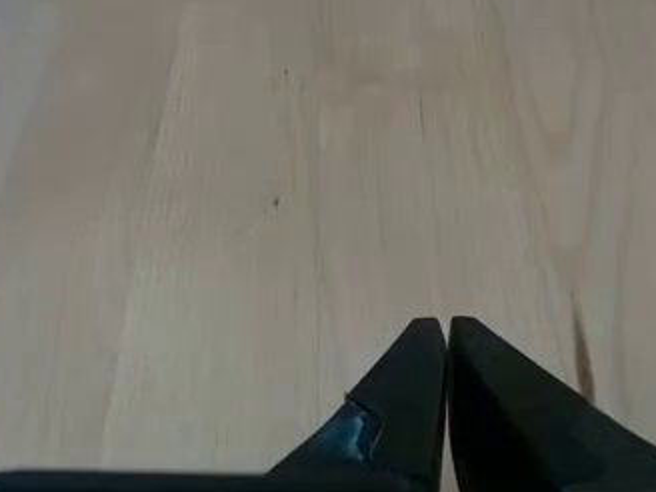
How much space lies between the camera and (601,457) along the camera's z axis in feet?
0.197

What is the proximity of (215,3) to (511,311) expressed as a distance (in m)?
0.148

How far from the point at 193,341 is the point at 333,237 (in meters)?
0.039

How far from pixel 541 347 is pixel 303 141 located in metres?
0.082

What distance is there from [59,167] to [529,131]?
5.16 inches

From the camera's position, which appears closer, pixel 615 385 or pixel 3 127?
pixel 615 385

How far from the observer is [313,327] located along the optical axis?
0.141 meters

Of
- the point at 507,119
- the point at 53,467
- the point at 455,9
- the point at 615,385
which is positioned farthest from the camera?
the point at 455,9

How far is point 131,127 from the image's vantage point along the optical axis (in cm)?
19.2

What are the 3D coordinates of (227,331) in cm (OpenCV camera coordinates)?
(-2.2, 1.9, 14.6)

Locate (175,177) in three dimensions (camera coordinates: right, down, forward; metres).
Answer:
(-0.041, -0.019, 0.176)

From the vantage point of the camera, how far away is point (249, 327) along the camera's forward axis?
0.145m

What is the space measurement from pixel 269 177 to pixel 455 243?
0.173 feet

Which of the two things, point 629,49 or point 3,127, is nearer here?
point 629,49

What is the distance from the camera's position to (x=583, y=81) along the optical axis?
160mm

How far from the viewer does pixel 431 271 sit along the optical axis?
14.1 centimetres

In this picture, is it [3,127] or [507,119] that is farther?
[3,127]

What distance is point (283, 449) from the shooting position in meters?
0.128

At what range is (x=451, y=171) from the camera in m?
0.155

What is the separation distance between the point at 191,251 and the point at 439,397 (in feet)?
0.321

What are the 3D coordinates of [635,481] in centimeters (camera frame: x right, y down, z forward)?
(2.7, 2.1, 5.6)

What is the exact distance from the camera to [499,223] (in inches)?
5.63

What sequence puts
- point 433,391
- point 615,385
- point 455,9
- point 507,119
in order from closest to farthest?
1. point 433,391
2. point 615,385
3. point 507,119
4. point 455,9
